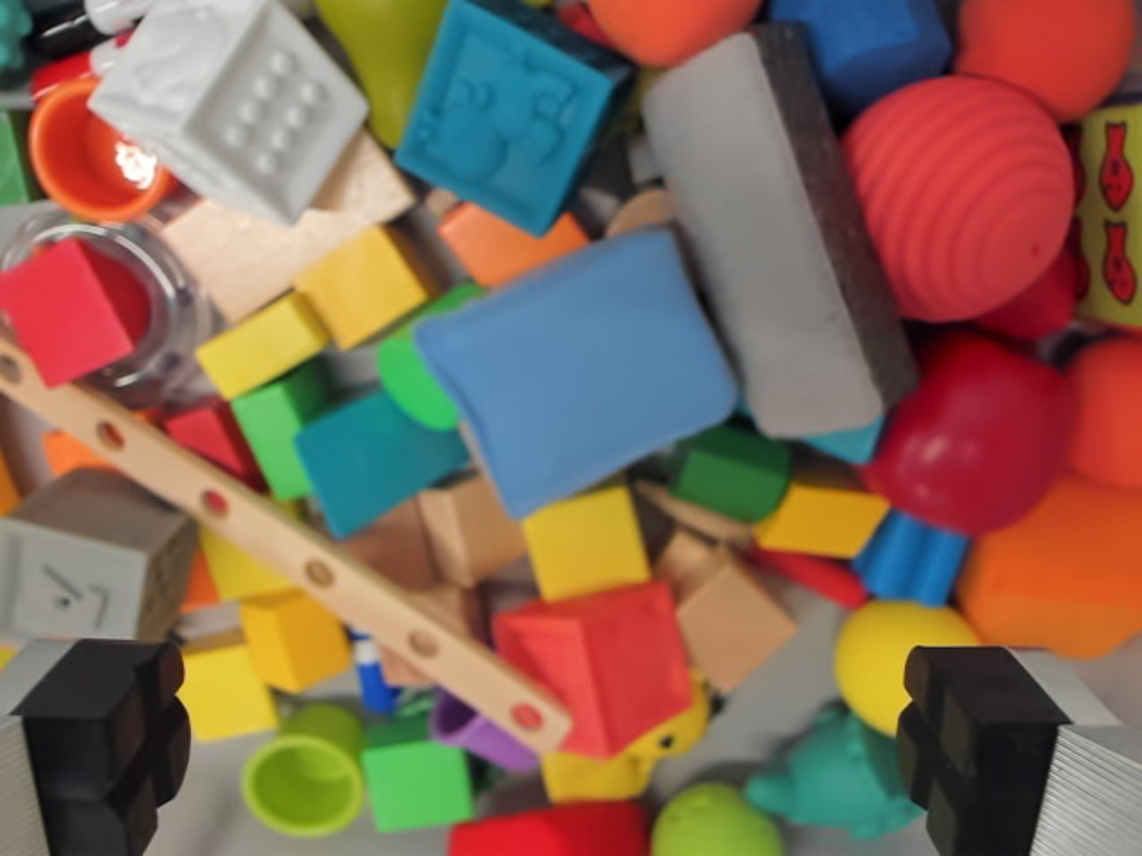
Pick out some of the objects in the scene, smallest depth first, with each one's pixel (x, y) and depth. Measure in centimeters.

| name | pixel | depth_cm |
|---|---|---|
| red ridged ball | [966, 189] | 28.2 |
| gray felt eraser | [744, 143] | 28.7 |
| white textured block | [236, 98] | 29.7 |
| gray soft cube | [90, 553] | 34.1 |
| yellow wooden block | [286, 332] | 34.6 |
| yellow wooden block | [373, 279] | 34.7 |
| red soft cube | [77, 311] | 35.1 |
| teal textured block | [364, 457] | 35.5 |
| red soft cube | [616, 658] | 35.9 |
| wooden strip with holes | [359, 596] | 36.1 |
| red soft cube | [211, 430] | 36.2 |
| orange cup | [88, 168] | 36.3 |
| yellow wooden block | [825, 510] | 37.1 |
| yellow wooden block | [587, 543] | 37.1 |
| yellow wooden block | [295, 644] | 39.6 |
| yellow wooden block | [222, 692] | 41.4 |
| yellow wooden block | [568, 778] | 42.1 |
| lime green cup | [307, 781] | 44.3 |

